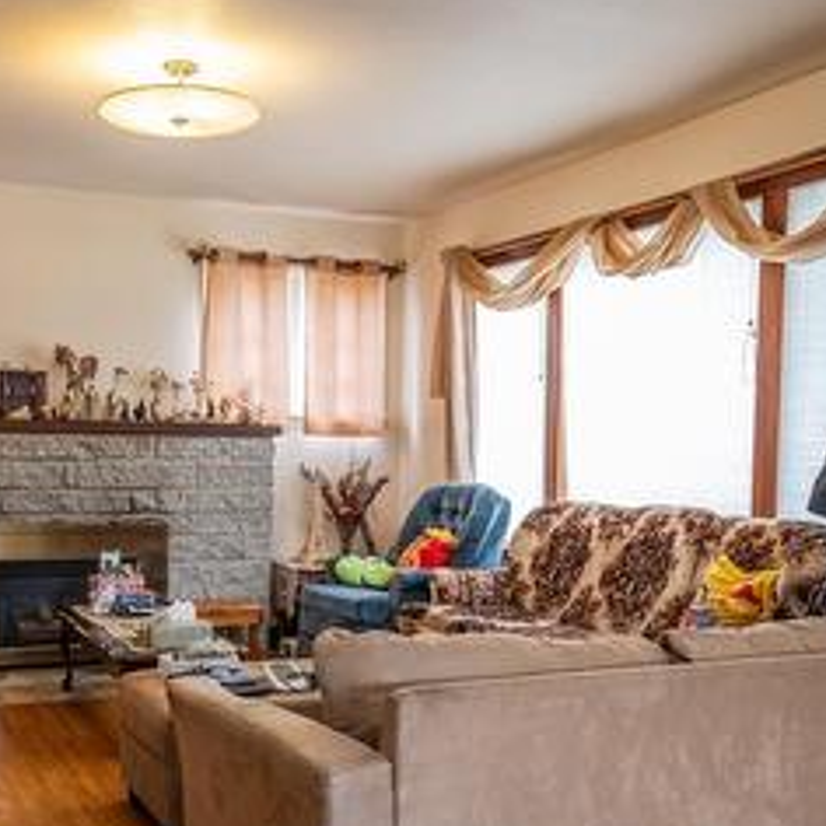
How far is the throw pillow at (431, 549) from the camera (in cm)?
572.7
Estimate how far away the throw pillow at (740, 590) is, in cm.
386.5
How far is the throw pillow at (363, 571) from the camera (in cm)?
575.4
